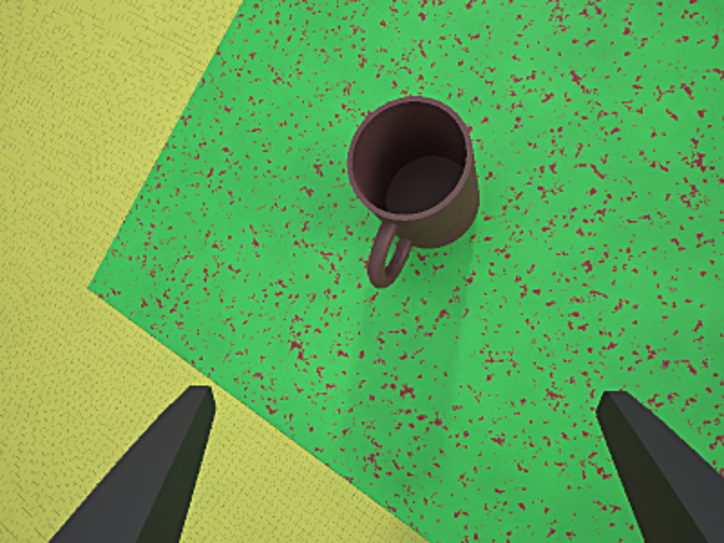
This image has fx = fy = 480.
depth to the spot at pixel <549, 277> = 0.310 m.
the spot at pixel <24, 411> to the mug at <413, 180> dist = 1.456 m.
the spot at pixel <58, 190>-the mug at <413, 180> closer to camera = The mug at <413, 180>.
camera depth of the spot at pixel <95, 51> = 1.423 m.
camera range to the spot at pixel <24, 411> = 1.329 m.
